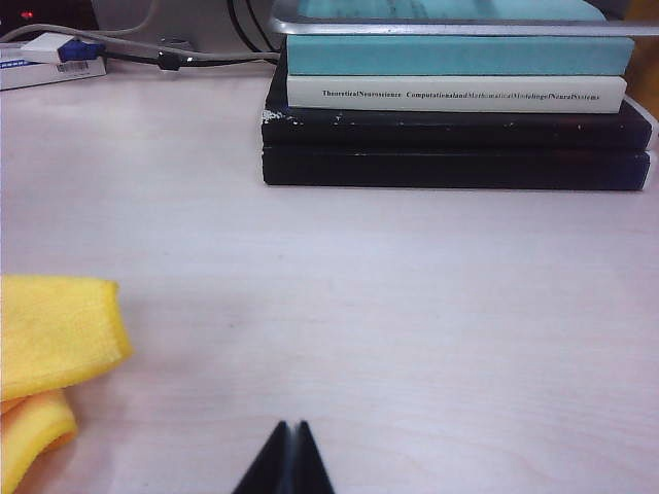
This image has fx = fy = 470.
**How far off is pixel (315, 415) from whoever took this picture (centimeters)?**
21.7 cm

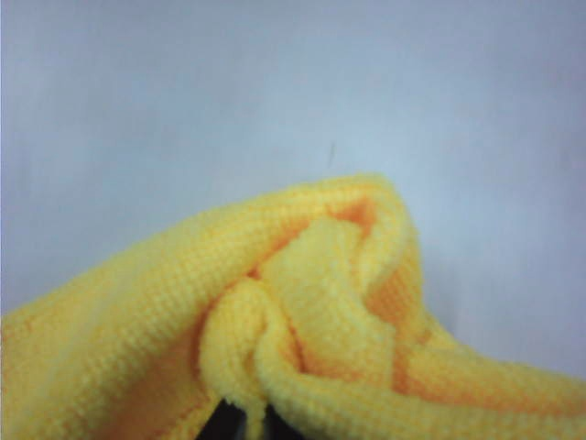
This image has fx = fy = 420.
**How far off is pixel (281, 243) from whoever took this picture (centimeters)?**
10.9 cm

